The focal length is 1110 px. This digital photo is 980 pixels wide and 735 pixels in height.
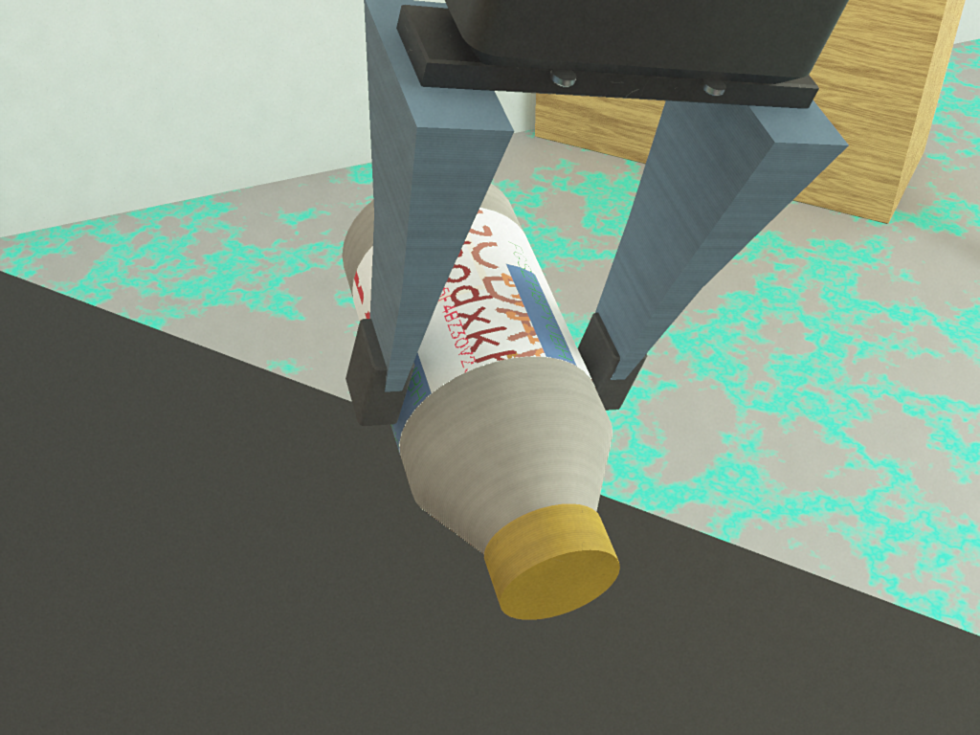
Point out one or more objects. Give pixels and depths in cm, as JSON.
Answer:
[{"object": "bottle", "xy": [503, 419], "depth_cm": 26.3}]

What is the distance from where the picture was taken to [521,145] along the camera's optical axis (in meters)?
2.234

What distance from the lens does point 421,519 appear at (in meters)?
0.583

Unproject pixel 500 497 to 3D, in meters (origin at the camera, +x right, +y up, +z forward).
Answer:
(0.002, -0.031, 0.261)

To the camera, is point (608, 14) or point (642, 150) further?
point (642, 150)

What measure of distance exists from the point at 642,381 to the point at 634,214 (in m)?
1.392

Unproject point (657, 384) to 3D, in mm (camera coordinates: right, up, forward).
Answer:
(249, -25, 1652)

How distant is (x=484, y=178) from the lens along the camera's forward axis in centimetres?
21.4

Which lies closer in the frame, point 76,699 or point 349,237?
point 349,237

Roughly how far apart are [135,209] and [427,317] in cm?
192.2

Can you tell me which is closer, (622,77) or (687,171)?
(622,77)

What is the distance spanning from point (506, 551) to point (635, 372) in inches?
2.65

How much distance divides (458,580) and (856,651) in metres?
0.191

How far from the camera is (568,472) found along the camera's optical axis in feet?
0.867

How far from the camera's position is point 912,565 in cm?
137.8

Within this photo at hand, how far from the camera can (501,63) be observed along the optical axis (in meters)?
0.206

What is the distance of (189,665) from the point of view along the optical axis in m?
0.512

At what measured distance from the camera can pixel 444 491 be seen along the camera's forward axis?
0.883 ft
